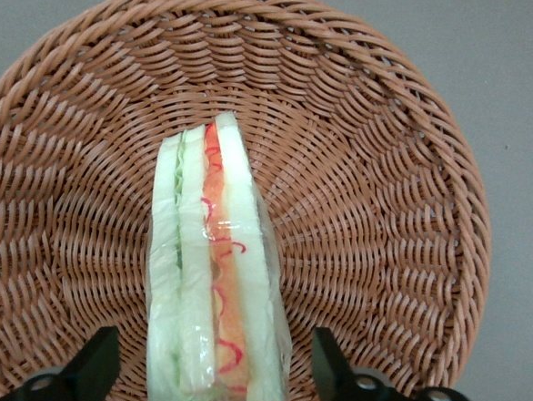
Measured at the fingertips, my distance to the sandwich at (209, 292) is 3.9 cm.
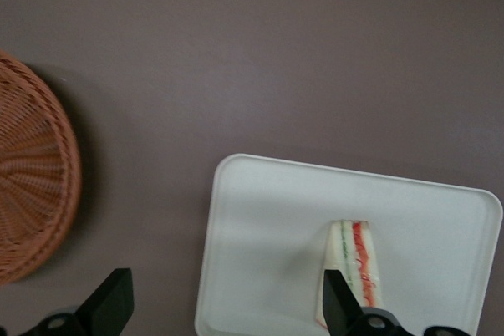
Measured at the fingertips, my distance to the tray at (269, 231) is 27.0 cm.
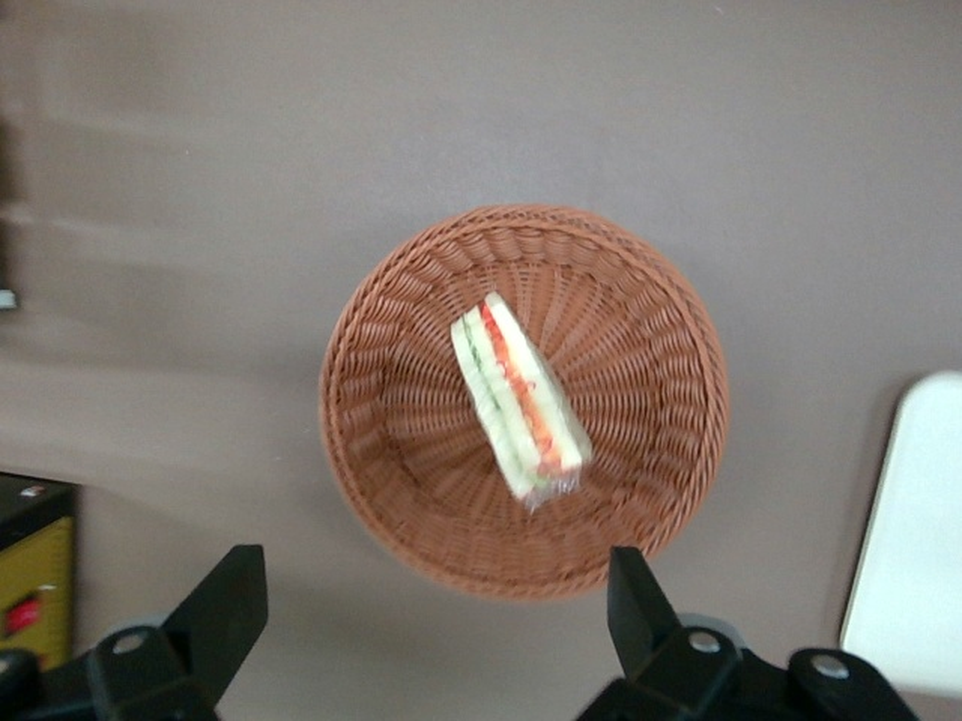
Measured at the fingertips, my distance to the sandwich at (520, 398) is 21.6 cm.
